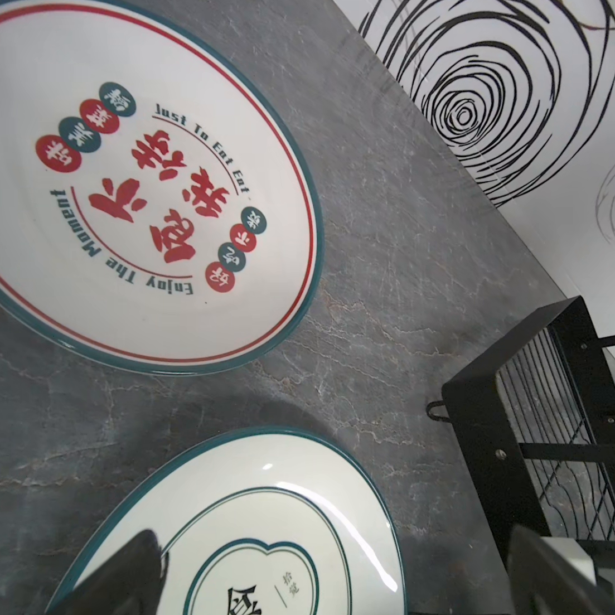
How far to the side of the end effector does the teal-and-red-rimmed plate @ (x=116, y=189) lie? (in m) 0.121 m left, more or less.
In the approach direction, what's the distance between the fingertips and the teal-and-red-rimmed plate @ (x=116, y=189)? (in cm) Looks like 15.2 cm.
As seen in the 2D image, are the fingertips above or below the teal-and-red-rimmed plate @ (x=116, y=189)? The fingertips appear below the teal-and-red-rimmed plate @ (x=116, y=189) in the 2D image.
